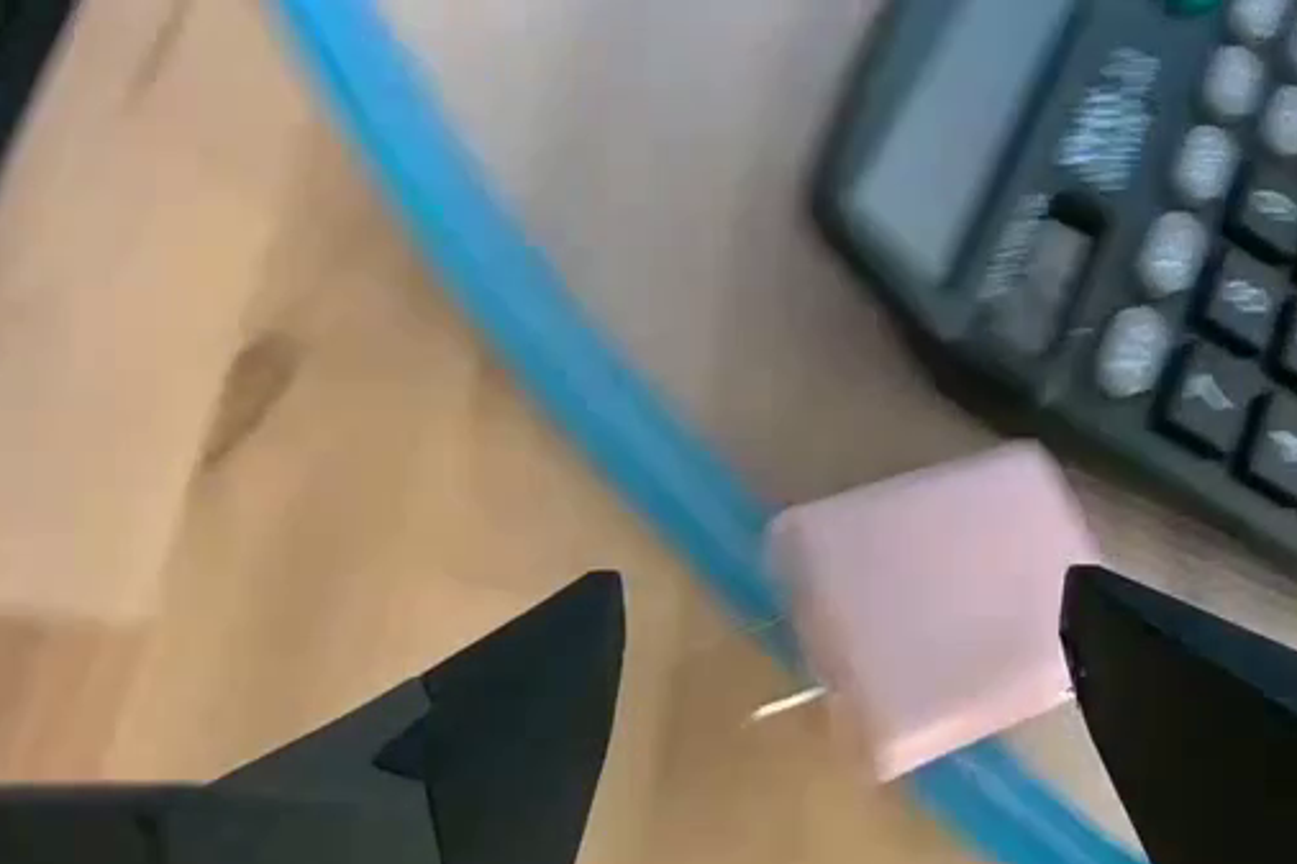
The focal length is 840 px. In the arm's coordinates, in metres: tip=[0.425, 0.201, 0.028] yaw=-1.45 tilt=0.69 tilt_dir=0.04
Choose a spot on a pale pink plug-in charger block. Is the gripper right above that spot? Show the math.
Pale pink plug-in charger block: pixel (939, 603)
Where the gripper would land: (833, 626)
Gap right in the image ≈ 0.018 m
Gap up in the image ≈ 0.004 m
Image right, in the arm's axes = (cos(yaw), sin(yaw)) = (cos(-1.45), sin(-1.45)) = (0.121, -0.993)
Image up, in the arm's axes = (-sin(yaw), cos(yaw)) = (0.993, 0.121)
Move = gap right × image right + gap up × image up = 0.018 × (0.121, -0.993) + 0.004 × (0.993, 0.121) = (0.006, -0.017) m
New position = tip + move = (0.425, 0.201) + (0.006, -0.017) = (0.431, 0.184) m
Length of the move = √(0.006² + (-0.017)²) = 0.018 m
Lined up (within 0.02 m)? 0.018 < 0.02, so yes
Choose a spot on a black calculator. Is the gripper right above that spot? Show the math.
Black calculator: pixel (1234, 285)
Where the gripper would land: (833, 626)
Gap right in the image ≈ 0.078 m
Gap up in the image ≈ 0.064 m
Image right, in the arm's axes = (cos(yaw), sin(yaw)) = (cos(-1.45), sin(-1.45)) = (0.121, -0.993)
Image up, in the arm's axes = (-sin(yaw), cos(yaw)) = (0.993, 0.121)
Move = gap right × image right + gap up × image up = 0.078 × (0.121, -0.993) + 0.064 × (0.993, 0.121) = (0.073, -0.070) m
New position = tip + move = (0.425, 0.201) + (0.073, -0.070) = (0.498, 0.131) m
Length of the move = √(0.073² + (-0.070)²) = 0.101 m
Lined up (within 0.02 m)? 0.101 ≥ 0.02, so no
